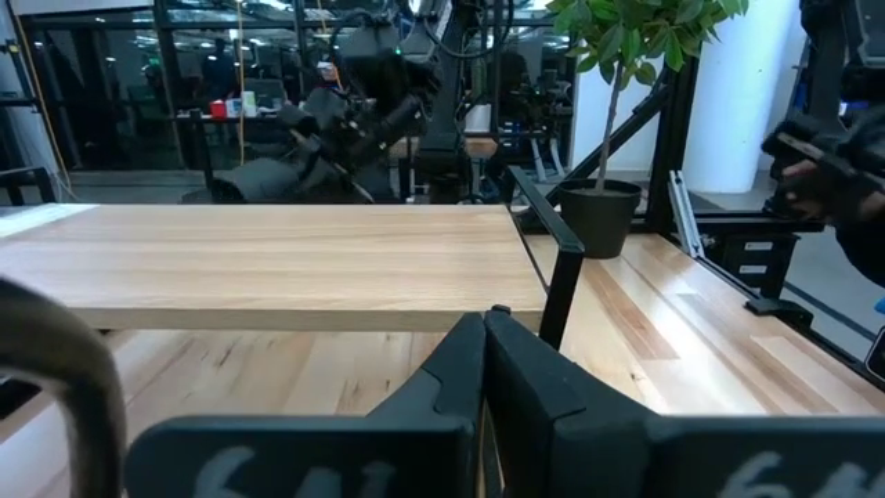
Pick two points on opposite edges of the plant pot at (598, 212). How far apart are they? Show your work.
Real size ≈ 9.6 cm
Edge pixels: (600, 192), (600, 257)
Size in pixels = 257 - 192 = 65 px
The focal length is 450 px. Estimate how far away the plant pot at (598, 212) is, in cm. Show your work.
Depth = focal length × real size / size in pixels = 450 × 9.6 / 65 = 66.5 cm
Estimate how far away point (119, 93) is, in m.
3.123
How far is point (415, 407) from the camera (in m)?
0.061
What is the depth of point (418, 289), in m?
0.212
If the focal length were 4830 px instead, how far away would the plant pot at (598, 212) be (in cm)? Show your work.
Depth = focal length × real size / size in pixels = 4830 × 9.6 / 65 = 713.4 cm
